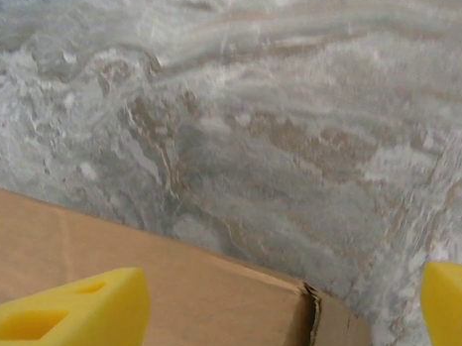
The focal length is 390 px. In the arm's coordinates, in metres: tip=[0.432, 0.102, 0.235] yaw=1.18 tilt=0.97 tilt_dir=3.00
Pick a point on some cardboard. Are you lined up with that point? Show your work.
Cardboard: pixel (229, 316)
Where the gripper would land if lowered vertically: (327, 297)
Gap right in the image: about -0.033 m
Gap up in the image: about -0.005 m
Image right, in the arm's axes = (cos(yaw), sin(yaw)) = (cos(1.18), sin(1.18)) = (0.381, 0.925)
Image up, in the arm's axes = (-sin(yaw), cos(yaw)) = (-0.925, 0.381)
Move = gap right * image right + gap up * image up = -0.033 * (0.381, 0.925) + (-0.005) * (-0.925, 0.381) = (-0.008, -0.032) m
Goal = tip + move = (0.432, 0.102) + (-0.008, -0.032) = (0.424, 0.070) m
Length of the move = sqrt((-0.008)^2 + (-0.032)^2) = 0.033 m
Lined up (within 0.02 m)? 0.033 >= 0.02, so no
